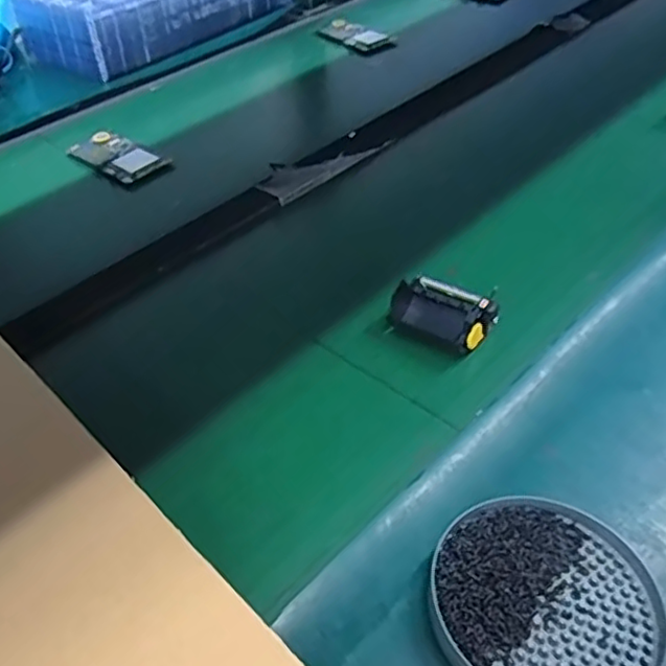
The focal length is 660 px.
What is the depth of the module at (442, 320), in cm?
51.2
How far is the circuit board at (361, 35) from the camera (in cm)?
98.6
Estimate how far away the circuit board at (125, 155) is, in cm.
75.0
